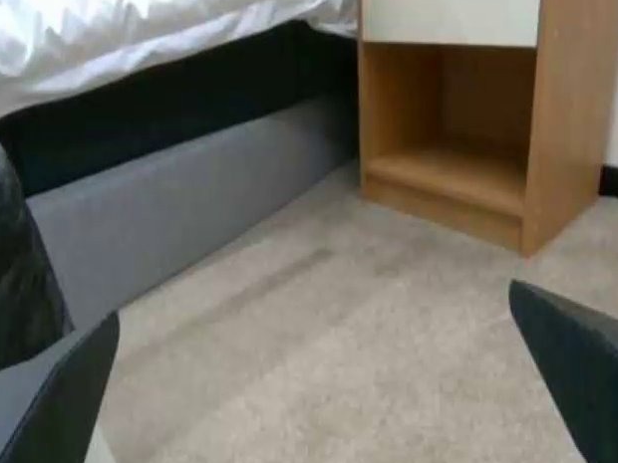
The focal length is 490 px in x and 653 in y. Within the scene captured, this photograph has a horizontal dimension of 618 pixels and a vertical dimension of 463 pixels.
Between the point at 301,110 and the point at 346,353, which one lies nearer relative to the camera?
the point at 346,353

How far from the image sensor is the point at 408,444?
1.882 feet

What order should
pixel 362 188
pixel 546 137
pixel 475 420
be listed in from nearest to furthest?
pixel 475 420
pixel 546 137
pixel 362 188

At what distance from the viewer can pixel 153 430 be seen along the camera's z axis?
0.614 meters

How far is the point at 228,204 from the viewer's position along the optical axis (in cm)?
100.7

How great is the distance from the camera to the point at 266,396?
2.142 ft

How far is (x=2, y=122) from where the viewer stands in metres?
0.693

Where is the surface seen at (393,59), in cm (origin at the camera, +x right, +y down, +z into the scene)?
(18.6, -29.0, 112.7)

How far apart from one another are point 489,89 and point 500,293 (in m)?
0.502

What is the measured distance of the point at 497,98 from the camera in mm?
1170

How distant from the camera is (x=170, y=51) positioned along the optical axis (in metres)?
0.813

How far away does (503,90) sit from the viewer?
1153 millimetres

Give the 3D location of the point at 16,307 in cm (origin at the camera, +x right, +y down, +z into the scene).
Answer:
(-18.0, 3.5, 28.9)

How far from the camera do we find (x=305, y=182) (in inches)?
47.48

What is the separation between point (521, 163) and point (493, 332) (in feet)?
1.390

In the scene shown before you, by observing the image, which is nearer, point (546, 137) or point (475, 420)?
point (475, 420)

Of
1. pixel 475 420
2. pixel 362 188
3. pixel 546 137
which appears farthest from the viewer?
pixel 362 188

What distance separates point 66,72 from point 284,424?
49.5cm

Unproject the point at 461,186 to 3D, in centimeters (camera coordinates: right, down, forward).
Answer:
(29.6, -6.5, 98.9)

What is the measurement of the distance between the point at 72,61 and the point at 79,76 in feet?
0.064

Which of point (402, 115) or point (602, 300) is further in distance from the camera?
point (402, 115)

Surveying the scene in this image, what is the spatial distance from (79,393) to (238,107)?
3.011 feet

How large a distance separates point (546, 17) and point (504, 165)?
0.302 meters
